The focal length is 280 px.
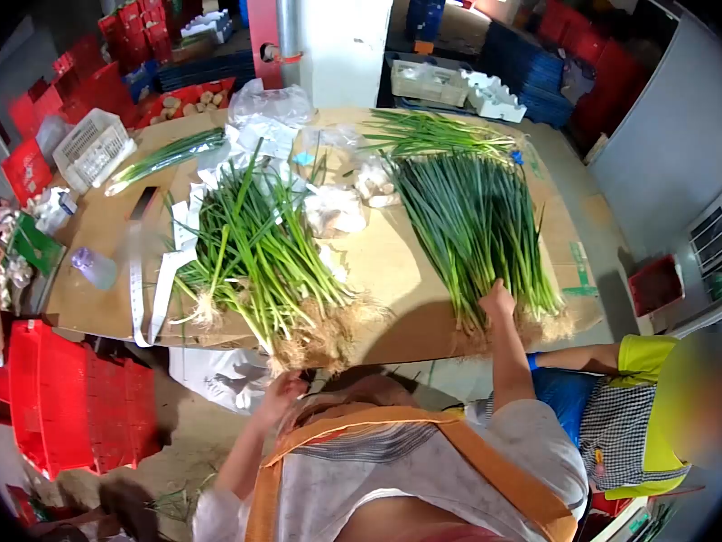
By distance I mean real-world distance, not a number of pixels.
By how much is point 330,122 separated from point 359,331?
852 millimetres

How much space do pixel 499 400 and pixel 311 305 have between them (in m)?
0.461

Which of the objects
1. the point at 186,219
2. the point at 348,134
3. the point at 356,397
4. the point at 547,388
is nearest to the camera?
the point at 356,397

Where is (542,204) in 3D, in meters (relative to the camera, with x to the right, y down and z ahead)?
(0.706, -0.258, 0.896)

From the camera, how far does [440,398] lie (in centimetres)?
137.5

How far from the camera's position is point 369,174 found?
826 mm

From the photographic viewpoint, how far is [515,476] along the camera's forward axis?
170 mm

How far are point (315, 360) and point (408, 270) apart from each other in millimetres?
346

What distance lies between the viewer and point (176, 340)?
63.7cm

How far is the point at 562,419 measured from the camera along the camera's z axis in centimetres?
47.6

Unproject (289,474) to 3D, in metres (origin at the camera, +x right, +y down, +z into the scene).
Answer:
(-0.071, 0.204, 0.218)

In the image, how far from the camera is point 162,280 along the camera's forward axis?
2.145 ft

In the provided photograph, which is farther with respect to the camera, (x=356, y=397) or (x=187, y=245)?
(x=187, y=245)

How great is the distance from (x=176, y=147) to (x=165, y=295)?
0.570 meters

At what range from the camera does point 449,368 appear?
5.454 feet

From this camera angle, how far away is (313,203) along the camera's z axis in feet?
2.574

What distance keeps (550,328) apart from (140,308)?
47.22 inches

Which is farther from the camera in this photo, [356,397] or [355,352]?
[355,352]

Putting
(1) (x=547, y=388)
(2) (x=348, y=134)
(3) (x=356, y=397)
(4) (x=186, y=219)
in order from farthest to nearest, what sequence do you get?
(2) (x=348, y=134), (4) (x=186, y=219), (1) (x=547, y=388), (3) (x=356, y=397)

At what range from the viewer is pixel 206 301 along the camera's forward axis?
0.606 m

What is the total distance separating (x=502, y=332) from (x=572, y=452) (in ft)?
1.168

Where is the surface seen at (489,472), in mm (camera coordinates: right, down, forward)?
(117, 185, 185)
